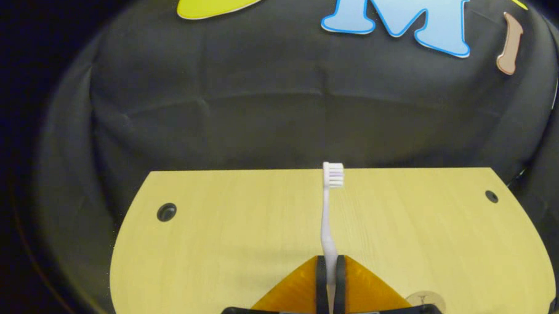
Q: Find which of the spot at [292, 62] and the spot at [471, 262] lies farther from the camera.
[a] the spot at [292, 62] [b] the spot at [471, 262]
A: [a] the spot at [292, 62]
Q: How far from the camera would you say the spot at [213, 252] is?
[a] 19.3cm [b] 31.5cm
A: [b] 31.5cm
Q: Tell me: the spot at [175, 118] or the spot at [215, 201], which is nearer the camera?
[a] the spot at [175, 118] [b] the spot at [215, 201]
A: [b] the spot at [215, 201]
